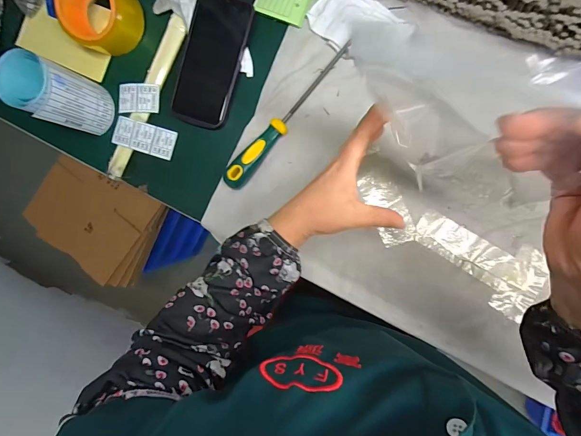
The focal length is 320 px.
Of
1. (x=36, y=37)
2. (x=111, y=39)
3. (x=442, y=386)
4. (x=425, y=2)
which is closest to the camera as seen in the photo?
(x=442, y=386)

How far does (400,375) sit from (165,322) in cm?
19.4

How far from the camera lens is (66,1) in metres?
0.421

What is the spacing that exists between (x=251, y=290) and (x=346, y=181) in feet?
0.436

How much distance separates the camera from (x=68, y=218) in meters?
0.785

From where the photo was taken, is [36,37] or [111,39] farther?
[36,37]

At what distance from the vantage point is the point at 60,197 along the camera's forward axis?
2.560 ft

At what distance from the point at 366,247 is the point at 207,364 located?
23.6 centimetres

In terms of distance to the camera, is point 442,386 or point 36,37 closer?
point 442,386

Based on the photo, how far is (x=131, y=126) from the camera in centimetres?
46.8

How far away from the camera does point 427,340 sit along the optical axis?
407mm

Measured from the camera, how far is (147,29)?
469 mm

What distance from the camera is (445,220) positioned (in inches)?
15.92

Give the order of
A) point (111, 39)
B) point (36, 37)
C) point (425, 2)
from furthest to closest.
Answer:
point (36, 37) → point (111, 39) → point (425, 2)

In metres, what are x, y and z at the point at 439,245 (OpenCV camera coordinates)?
(0.192, 0.036, 0.405)

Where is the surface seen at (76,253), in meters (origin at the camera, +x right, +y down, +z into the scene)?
(-0.510, 0.086, 0.795)

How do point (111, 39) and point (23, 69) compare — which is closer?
point (23, 69)

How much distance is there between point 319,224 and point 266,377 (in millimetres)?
147

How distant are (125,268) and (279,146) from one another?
55.6cm

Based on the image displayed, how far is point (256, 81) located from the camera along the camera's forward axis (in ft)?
1.434

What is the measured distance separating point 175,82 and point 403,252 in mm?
385

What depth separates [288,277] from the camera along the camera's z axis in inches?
12.37

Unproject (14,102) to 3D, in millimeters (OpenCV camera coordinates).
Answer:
(-331, -139, 401)
